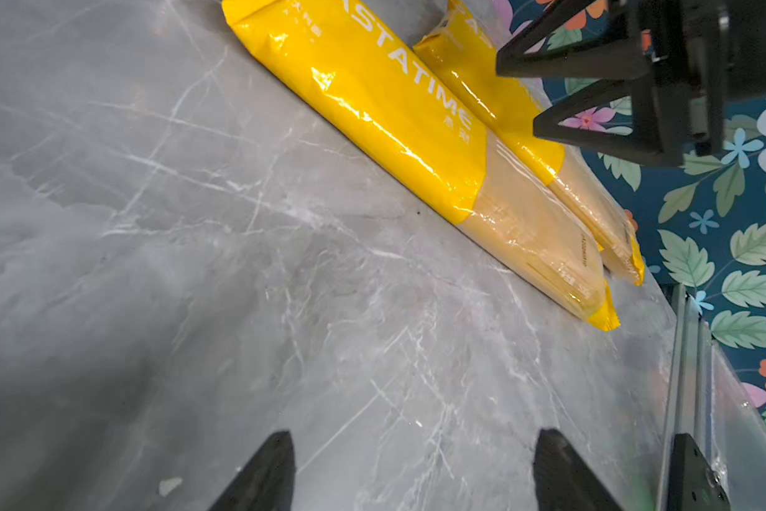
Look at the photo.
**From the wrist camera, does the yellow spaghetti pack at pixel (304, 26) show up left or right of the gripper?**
left

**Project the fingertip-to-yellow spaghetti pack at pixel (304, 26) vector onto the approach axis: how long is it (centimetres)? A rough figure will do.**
16

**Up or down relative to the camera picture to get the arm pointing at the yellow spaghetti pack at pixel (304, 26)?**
up

